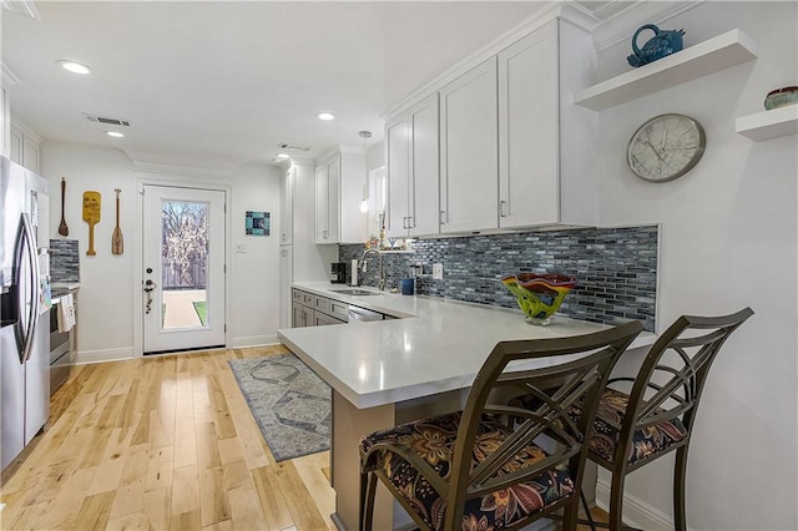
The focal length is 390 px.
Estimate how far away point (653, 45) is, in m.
1.58
